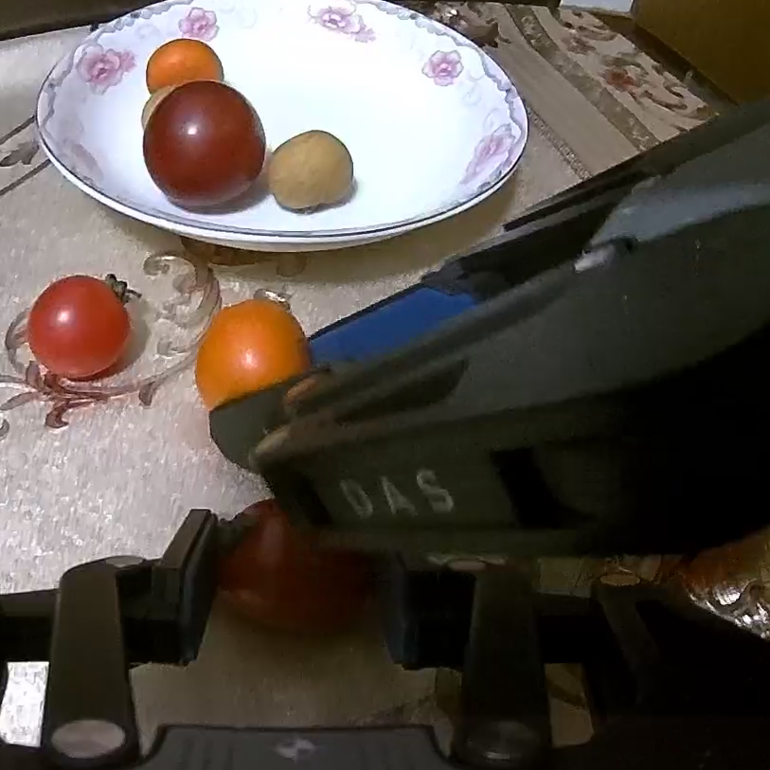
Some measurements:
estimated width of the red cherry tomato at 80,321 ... 3 cm
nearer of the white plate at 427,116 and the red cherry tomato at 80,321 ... the red cherry tomato
